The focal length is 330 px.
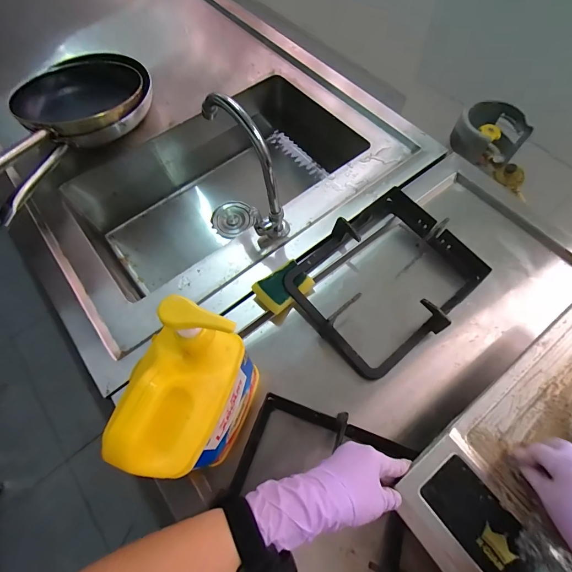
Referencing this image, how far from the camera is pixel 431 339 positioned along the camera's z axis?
0.557m

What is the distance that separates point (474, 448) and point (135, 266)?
2.507ft

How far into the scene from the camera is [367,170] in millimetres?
695

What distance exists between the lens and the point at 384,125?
29.30 inches

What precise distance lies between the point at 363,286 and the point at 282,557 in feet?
1.492

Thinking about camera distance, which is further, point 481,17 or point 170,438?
point 481,17

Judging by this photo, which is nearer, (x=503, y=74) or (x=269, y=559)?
(x=269, y=559)

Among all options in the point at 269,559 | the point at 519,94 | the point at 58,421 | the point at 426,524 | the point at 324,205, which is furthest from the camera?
the point at 519,94

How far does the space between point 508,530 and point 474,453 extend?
0.245 ft

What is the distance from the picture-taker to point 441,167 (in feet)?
2.214

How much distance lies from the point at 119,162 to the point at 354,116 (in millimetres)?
557

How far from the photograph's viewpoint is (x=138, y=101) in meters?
0.727

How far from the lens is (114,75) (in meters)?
0.862

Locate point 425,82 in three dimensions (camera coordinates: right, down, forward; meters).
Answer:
(0.638, -0.930, 1.492)

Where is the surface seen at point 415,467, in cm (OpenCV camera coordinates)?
(15.0, 21.0, 37.8)

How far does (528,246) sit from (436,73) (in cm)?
124.9

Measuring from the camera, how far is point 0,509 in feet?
3.682

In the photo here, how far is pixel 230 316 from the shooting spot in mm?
549

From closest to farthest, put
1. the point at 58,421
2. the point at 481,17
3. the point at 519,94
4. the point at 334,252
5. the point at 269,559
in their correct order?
1. the point at 269,559
2. the point at 334,252
3. the point at 58,421
4. the point at 481,17
5. the point at 519,94

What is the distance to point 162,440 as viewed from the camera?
0.894 ft

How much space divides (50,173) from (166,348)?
579mm

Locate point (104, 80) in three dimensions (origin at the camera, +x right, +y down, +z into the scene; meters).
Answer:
(-0.467, -0.531, 0.843)

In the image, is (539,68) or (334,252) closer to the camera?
(334,252)
